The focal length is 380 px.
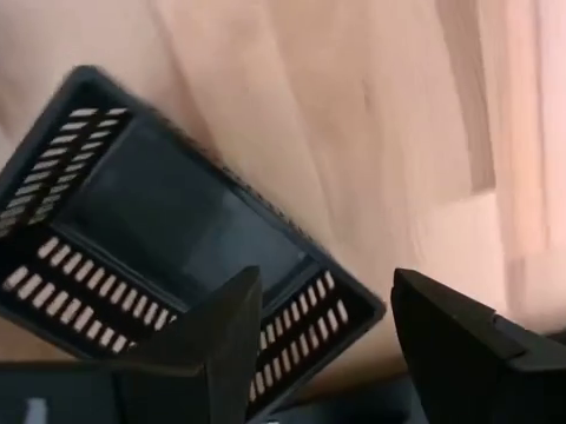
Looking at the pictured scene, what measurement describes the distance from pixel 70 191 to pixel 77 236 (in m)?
0.028

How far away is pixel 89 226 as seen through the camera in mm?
203

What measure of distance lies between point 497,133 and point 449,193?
0.039 metres

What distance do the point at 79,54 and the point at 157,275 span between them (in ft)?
0.381

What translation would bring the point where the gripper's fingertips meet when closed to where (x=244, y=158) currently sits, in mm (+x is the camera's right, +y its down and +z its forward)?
(-34, -46, 87)

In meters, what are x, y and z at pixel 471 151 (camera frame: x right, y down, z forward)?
(0.100, -0.032, 0.199)

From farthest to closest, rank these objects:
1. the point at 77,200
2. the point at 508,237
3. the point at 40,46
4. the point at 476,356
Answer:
1. the point at 508,237
2. the point at 77,200
3. the point at 40,46
4. the point at 476,356

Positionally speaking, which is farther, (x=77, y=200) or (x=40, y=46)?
(x=77, y=200)

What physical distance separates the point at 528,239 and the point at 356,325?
124 mm

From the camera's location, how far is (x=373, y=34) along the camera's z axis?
0.175 meters

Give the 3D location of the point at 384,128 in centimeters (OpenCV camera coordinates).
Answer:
(5.2, -4.2, 19.2)

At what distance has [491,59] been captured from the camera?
0.181 m

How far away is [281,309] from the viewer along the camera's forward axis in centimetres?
21.8

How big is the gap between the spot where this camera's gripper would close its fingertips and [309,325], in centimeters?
10.1

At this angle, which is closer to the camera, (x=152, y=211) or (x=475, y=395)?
(x=475, y=395)

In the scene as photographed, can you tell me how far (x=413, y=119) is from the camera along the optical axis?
0.627 feet

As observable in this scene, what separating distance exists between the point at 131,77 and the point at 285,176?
8.7 cm

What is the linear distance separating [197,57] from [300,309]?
0.138 metres

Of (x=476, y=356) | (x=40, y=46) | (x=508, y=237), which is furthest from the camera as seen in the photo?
(x=508, y=237)

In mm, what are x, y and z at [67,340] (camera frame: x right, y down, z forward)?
(-96, 58, 172)

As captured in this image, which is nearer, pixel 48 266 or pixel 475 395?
pixel 475 395

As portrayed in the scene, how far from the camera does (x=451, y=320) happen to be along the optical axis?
0.236 ft

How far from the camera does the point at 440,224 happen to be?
21.4 cm

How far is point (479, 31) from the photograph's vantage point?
0.578ft

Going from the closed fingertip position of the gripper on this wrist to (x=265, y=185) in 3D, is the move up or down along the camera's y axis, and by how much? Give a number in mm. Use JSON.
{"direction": "up", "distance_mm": 33}

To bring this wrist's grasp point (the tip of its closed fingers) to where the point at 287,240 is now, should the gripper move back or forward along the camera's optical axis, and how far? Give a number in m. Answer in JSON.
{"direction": "forward", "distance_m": 0.101}

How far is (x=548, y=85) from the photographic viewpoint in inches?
7.35
